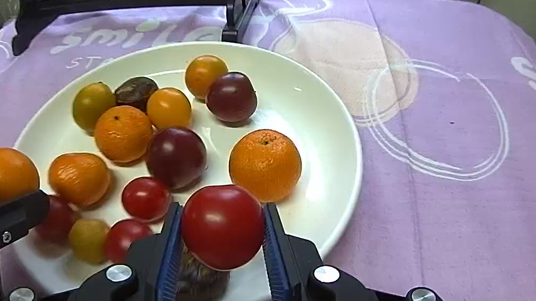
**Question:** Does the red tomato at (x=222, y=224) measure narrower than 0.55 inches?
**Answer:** no

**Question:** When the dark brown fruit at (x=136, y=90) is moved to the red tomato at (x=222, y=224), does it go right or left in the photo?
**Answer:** right

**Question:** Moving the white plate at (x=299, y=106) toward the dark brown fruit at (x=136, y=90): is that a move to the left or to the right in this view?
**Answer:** left

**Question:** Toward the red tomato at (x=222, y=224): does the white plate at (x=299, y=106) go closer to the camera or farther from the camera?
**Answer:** closer

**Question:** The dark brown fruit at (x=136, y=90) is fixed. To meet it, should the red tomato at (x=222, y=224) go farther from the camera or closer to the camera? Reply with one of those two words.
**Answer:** farther

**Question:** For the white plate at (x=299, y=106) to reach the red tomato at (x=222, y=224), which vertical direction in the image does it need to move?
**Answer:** down

